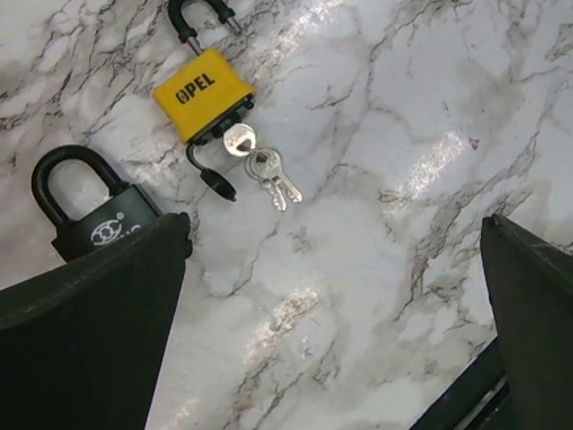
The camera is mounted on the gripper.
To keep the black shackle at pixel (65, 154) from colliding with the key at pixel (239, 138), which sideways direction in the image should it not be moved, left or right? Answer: right
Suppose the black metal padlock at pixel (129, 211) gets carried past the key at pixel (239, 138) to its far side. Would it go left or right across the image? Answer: right
